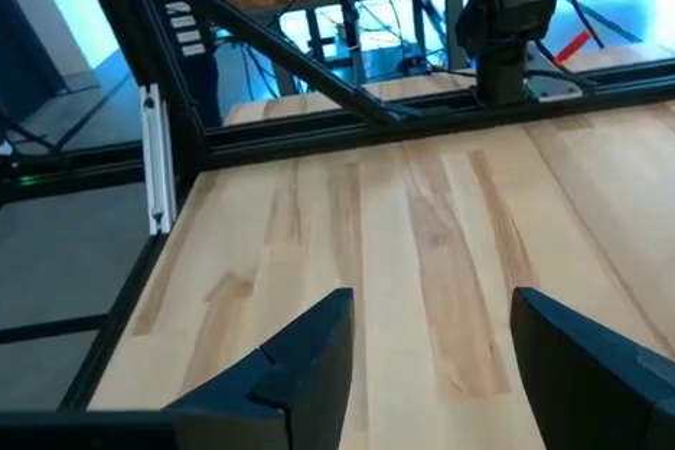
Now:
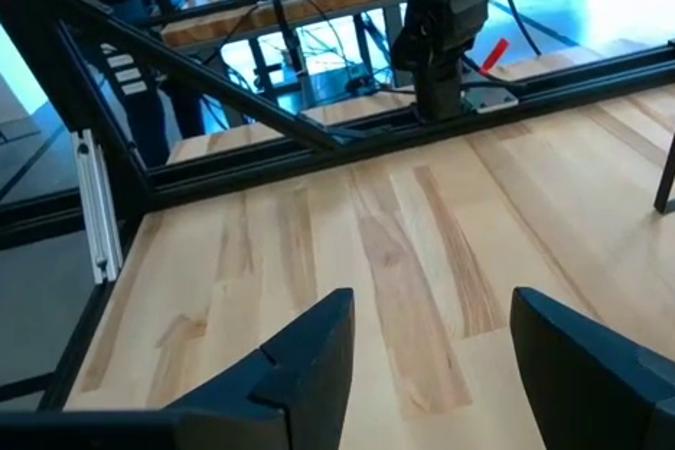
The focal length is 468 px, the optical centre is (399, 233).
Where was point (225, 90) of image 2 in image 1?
[289, 56]
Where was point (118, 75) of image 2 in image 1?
[180, 36]
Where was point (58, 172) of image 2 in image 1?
[114, 126]
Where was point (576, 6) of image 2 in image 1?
[644, 0]
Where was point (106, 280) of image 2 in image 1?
[160, 232]
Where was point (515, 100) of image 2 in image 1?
[579, 91]
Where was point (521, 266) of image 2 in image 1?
[571, 261]
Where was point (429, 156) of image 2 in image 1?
[484, 141]
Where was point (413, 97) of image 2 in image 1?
[473, 80]
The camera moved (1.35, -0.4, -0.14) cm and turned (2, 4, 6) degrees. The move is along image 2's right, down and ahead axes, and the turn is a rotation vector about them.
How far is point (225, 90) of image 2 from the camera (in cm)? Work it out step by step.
Match in image 1: (289, 56)
Lens distortion: small
Without the rotation = (289, 56) rotated by (-2, -4, -6) degrees = (238, 85)
Disparity in x = 238 - 225 = 13 px
Pixels from centre = 238 - 399 = -161 px
Depth = (focal length · move right - pixels from centre · move ahead) / disparity = (468 · 1.35 - (-161) · (-0.14)) / 13 = (631.8 - 22.54) / 13 = 609.26 / 13 = 46.9 cm
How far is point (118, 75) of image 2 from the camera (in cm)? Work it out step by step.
Match in image 1: (180, 36)
Lens distortion: small
Without the rotation = (180, 36) rotated by (-2, -4, -6) degrees = (123, 74)
Disparity in x = 123 - 118 = 5 px, too small to triangulate
Depth ≈ 135.8 cm
